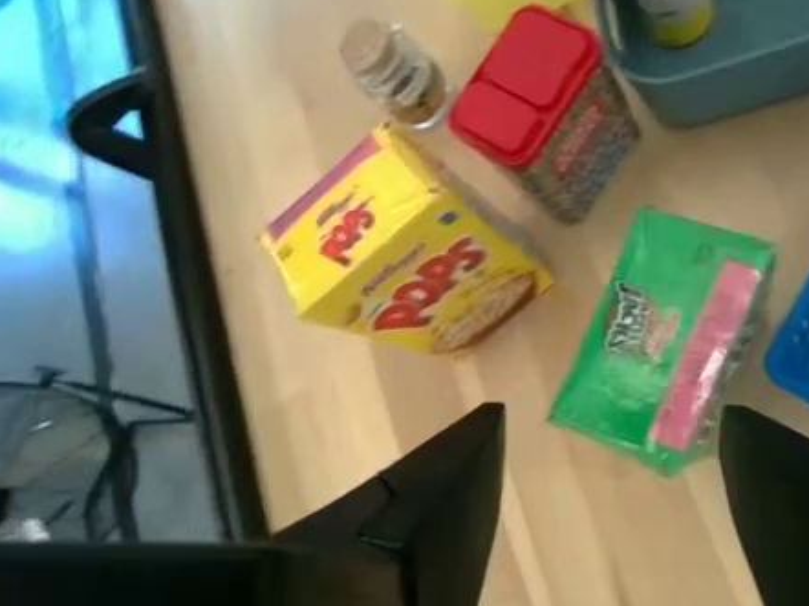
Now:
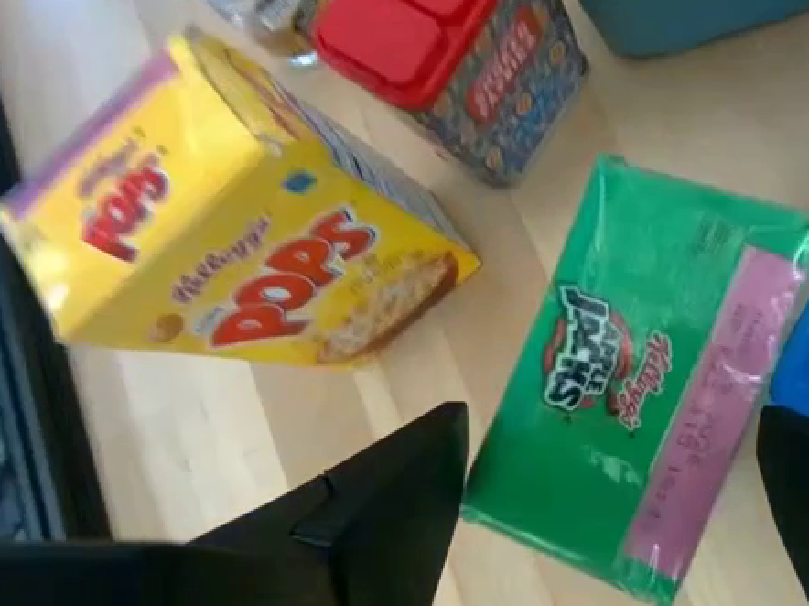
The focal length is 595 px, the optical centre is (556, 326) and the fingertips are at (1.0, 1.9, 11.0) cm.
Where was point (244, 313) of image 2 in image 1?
[396, 308]
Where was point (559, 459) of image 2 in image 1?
[611, 381]
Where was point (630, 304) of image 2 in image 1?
[656, 291]
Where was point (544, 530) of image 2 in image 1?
[601, 426]
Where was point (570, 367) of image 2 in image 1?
[620, 327]
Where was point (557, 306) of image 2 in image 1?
[613, 293]
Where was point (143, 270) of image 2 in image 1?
[351, 273]
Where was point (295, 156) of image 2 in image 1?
[447, 201]
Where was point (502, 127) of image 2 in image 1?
[575, 178]
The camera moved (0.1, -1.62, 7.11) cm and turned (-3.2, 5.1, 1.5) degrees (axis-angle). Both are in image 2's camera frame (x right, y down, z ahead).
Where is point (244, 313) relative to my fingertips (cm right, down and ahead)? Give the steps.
Same point in image 1: (396, 308)
Lens distortion: small
With the camera's turn undone = (396, 308) rotated by (3.2, -5.1, -1.5) degrees = (336, 279)
Parallax in x = 336 - 244 = 92 px
Pixels from centre = 336 - 556 = -220 px
Depth = (focal length * move right - pixels from centre * move ahead) / parallax = (595 * 0.1 - (-220) * 7.11) / 92 = (59.5 - (-1564.2)) / 92 = 1623.7 / 92 = 17.6 cm
Right of the camera = (x - centre x) * depth / focal length = (244 - 556) * 17.6 / 595 = -9.2 cm
Down from the camera = (y - centre y) * depth / focal length = (313 - 326) * 17.6 / 595 = -0.4 cm
Offset = (right, down, depth) - fingertips = (-9.2, -0.4, 17.6) - (1.0, 1.9, 11.0) = (-10.2, -2.3, 6.6) cm
Between the fingers? no
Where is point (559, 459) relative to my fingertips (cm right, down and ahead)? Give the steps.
Same point in image 1: (611, 381)
Lens distortion: small
With the camera's turn undone = (611, 381) rotated by (3.2, -5.1, -1.5) degrees = (559, 347)
Parallax in y = 347 - 459 = -112 px
Pixels from centre = 347 - 326 = 21 px
Depth = (focal length * move down - pixels from centre * move ahead) / parallax = (595 * (-1.62) - 21 * 7.11) / (-112) = (-963.9 - 149.31) / (-112) = -1113.21 / (-112) = 9.9 cm
Right of the camera = (x - centre x) * depth / focal length = (559 - 556) * 9.9 / 595 = 0.0 cm
Down from the camera = (y - centre y) * depth / focal length = (459 - 326) * 9.9 / 595 = 2.2 cm
Offset = (right, down, depth) - fingertips = (0.0, 2.2, 9.9) - (1.0, 1.9, 11.0) = (-1.0, 0.3, -1.1) cm
Between the fingers? yes
